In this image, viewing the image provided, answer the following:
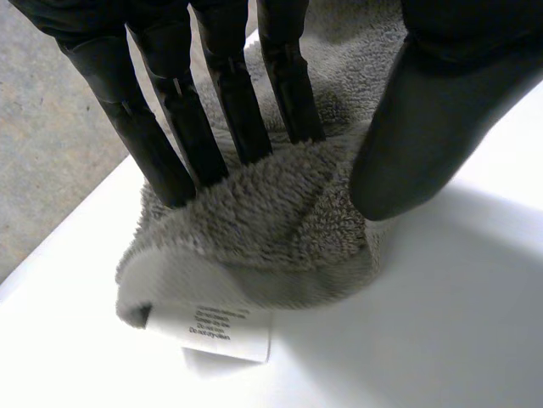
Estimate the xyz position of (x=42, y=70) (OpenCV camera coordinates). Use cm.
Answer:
(-36.1, -21.5, 51.9)

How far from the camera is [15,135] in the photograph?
1.728ft

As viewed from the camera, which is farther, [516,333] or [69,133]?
[69,133]

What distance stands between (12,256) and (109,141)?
259 millimetres

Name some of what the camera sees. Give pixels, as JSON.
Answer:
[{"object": "white care label", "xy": [213, 326]}]

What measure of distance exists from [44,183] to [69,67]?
0.196 metres

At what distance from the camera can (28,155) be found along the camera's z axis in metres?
0.542

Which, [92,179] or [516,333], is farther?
[92,179]

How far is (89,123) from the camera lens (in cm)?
56.8

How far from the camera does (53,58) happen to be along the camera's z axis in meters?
0.521

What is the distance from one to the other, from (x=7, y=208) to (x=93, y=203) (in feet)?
0.552

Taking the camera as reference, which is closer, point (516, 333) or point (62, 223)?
point (516, 333)

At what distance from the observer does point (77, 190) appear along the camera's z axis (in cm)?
58.9

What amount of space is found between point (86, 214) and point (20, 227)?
0.167 metres

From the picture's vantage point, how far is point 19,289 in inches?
17.15

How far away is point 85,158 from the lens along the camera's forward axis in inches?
22.83

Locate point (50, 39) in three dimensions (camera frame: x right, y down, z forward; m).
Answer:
(-0.345, -0.260, 0.513)

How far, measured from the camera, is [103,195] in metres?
0.509
